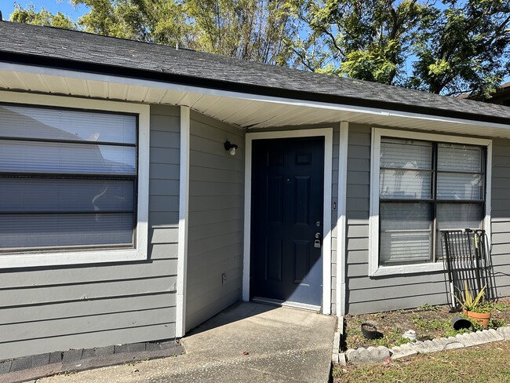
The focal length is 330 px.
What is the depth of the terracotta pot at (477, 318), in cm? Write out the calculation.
Opposite edges: (463, 313), (491, 315)
True size ≈ 30.9 cm
Size in pixels = √((491 − 463)² + (315 − 313)²) = 28 px
Distance = focal length × true size ÷ size in pixels = 330 × 30.9 ÷ 28 = 364.2 cm
